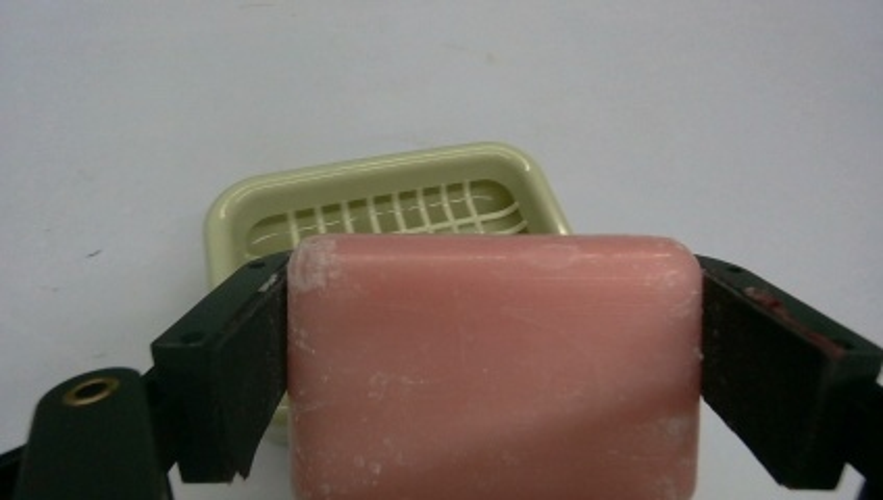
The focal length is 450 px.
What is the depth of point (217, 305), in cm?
7.2
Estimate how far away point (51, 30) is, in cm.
21.3
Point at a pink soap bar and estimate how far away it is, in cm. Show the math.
Position in the image: (494, 351)
Opposite edges: (290, 367), (698, 367)
Span in the image = 698 − 290 = 408 px
Real span ≈ 7.0 cm
Depth = focal length × real span / span in the image = 450 × 7.0 / 408 = 7.7 cm
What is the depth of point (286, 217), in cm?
16.3
